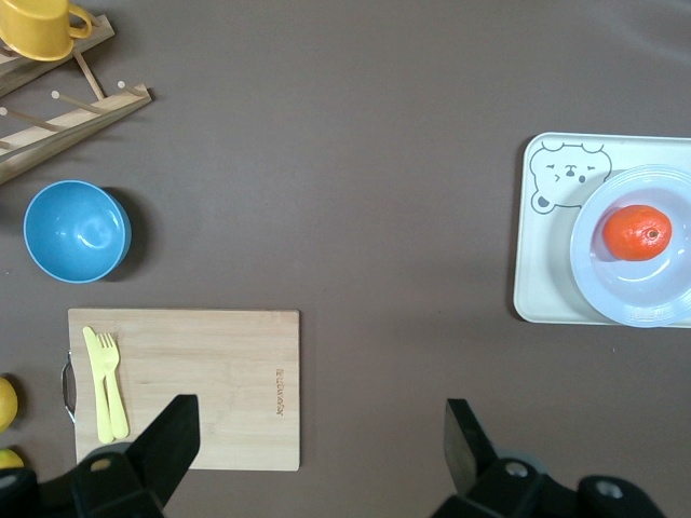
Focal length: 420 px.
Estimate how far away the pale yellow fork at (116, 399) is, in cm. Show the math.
True span: about 15.4 cm
Edges: (106, 333), (122, 437)
Span in pixels = sqrt((122 - 106)^2 + (437 - 333)^2) = 105 px
Depth = focal length * true span / span in pixels = 420 * 15.4 / 105 = 61.6 cm
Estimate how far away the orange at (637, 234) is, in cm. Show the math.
True span: about 7.3 cm
Edges: (637, 205), (637, 260)
Span in pixels = 260 - 205 = 55 px
Depth = focal length * true span / span in pixels = 420 * 7.3 / 55 = 55.7 cm
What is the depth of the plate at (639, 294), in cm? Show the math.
True span: about 21.9 cm
Edges: (630, 169), (630, 325)
Span in pixels = 325 - 169 = 156 px
Depth = focal length * true span / span in pixels = 420 * 21.9 / 156 = 59.0 cm
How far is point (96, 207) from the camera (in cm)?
57.3
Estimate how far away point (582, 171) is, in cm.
58.4
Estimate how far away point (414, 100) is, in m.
0.577
